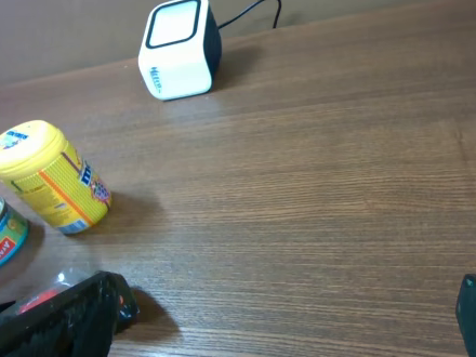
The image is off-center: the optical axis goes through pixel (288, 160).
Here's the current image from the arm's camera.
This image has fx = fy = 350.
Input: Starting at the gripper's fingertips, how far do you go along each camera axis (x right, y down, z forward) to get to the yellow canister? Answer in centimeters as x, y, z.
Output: (-19.2, -3.5, 16.8)
